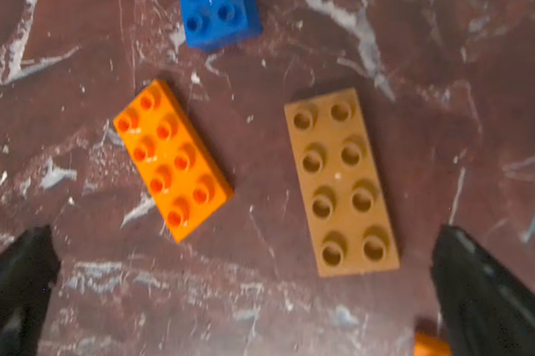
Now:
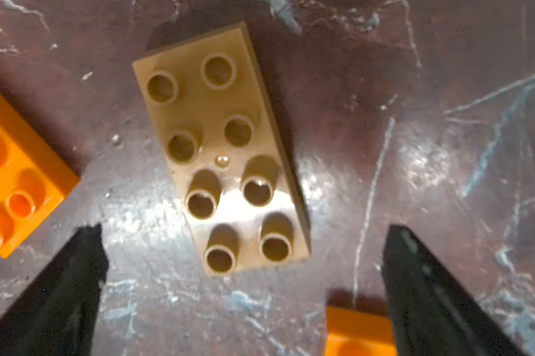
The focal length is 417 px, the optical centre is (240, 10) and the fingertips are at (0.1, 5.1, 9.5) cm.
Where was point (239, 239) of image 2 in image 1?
[347, 242]
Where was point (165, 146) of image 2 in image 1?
[300, 162]
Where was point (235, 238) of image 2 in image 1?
[343, 240]
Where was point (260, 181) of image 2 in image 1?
[364, 193]
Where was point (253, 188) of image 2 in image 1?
[359, 199]
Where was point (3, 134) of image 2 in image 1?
[195, 147]
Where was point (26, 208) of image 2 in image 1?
[203, 198]
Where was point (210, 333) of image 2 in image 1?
[316, 347]
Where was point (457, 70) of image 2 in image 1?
[509, 136]
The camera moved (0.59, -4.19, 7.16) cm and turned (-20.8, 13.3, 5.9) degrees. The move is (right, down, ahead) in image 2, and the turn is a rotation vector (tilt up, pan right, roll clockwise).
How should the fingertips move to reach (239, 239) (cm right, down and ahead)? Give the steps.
Match in image 1: (347, 242)
Lens distortion: small
Corrected for the turn = (347, 242) rotated by (20.8, -13.3, -5.9) degrees = (254, 61)
Shift in y = 61 − 239 = -178 px
Pixels from centre = 61 − 10 = 51 px
Depth = (focal length × move down − pixels from centre × move ahead) / shift = (417 × (-4.19) − 51 × 7.16) / (-178) = (-1747.23 − 365.16) / (-178) = -2112.39 / (-178) = 11.9 cm
Right of the camera ≈ 0.0 cm
Down from the camera ≈ 6.1 cm
From the fingertips = (right, down, depth) − fingertips = (0.0, 6.1, 11.9) − (0.1, 5.1, 9.5) = (-0.1, 1.0, 2.4) cm
Would the fingertips close on that exact spot? no
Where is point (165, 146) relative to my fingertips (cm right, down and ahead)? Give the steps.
Match in image 1: (300, 162)
Lens distortion: small
Corrected for the turn = (300, 162) rotated by (20.8, -13.3, -5.9) degrees = (208, 2)
Shift in y = 2 − 146 = -144 px
Pixels from centre = 2 − 10 = -8 px
Depth = (focal length × move down − pixels from centre × move ahead) / shift = (417 × (-4.19) − (-8) × 7.16) / (-144) = (-1747.23 − (-57.28)) / (-144) = -1689.95 / (-144) = 11.7 cm
Right of the camera ≈ -2.1 cm
Down from the camera ≈ 3.6 cm
From the fingertips = (right, down, depth) − fingertips = (-2.1, 3.6, 11.7) − (0.1, 5.1, 9.5) = (-2.2, -1.5, 2.2) cm
Would the fingertips close on that exact spot? no
